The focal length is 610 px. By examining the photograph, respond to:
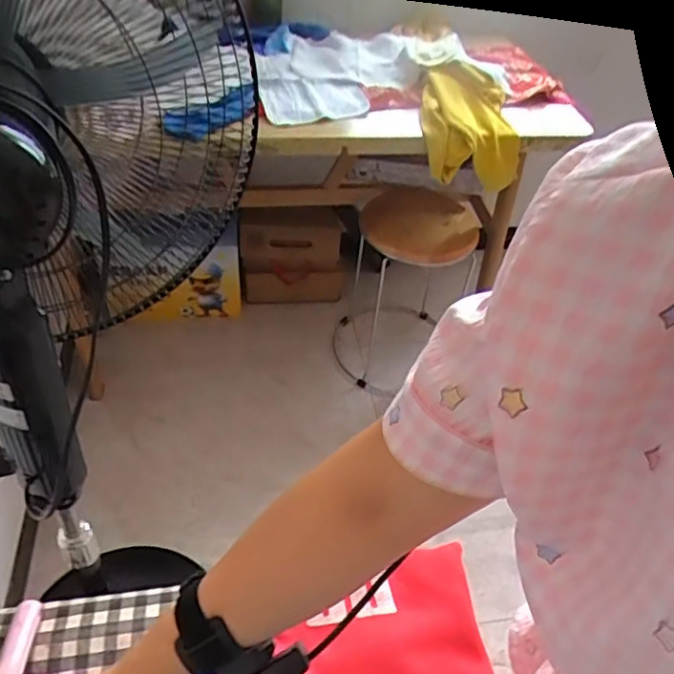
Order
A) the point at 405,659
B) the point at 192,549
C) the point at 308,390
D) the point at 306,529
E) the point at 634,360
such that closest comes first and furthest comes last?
the point at 634,360
the point at 306,529
the point at 405,659
the point at 192,549
the point at 308,390

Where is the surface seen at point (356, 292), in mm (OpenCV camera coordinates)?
(58, -132, 1813)

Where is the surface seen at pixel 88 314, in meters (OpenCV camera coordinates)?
(-0.280, -0.025, 0.686)

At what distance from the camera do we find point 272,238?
174.7 cm

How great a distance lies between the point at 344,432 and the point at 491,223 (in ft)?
2.168

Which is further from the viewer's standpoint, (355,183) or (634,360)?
(355,183)

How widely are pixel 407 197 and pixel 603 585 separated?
1281 mm

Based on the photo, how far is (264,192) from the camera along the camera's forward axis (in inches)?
54.12

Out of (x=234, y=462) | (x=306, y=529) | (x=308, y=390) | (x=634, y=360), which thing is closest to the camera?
(x=634, y=360)

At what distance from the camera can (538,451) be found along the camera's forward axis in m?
0.254

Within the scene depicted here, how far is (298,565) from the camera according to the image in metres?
0.373

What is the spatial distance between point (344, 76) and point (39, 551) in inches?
41.95

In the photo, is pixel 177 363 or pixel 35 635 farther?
pixel 177 363

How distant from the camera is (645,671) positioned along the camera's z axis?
0.256 meters

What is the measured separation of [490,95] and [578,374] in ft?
3.716

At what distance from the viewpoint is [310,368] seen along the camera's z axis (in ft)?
5.658

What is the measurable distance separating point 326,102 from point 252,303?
846 millimetres

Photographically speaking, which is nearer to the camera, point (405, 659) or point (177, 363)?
point (405, 659)

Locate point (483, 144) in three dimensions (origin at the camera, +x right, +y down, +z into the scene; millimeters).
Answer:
(278, -364, 1155)

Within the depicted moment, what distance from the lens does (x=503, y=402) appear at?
0.253 meters

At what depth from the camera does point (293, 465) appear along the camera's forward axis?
5.096ft

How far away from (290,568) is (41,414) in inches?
15.05

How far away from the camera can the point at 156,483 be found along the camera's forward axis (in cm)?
141.3
